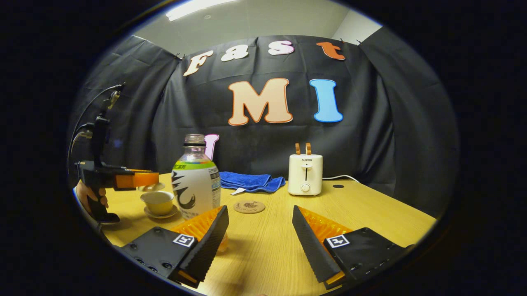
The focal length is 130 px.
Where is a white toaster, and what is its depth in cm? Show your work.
Position in the image: (305, 174)
Endpoints: (288, 172), (322, 173)
Span in pixels = √((322 - 288)² + (173 - 172)²) = 34 px
Physical span ≈ 12.4 cm
Depth = focal length × physical span / span in pixels = 130 × 12.4 / 34 = 47.4 cm
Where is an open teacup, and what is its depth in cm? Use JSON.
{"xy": [157, 201], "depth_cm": 19.9}
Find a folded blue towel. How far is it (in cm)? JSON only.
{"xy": [251, 181], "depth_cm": 63.0}
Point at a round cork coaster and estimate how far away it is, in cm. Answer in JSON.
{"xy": [248, 206], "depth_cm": 37.9}
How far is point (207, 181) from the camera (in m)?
0.136
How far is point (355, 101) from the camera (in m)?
0.599
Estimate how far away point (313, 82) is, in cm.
66.3
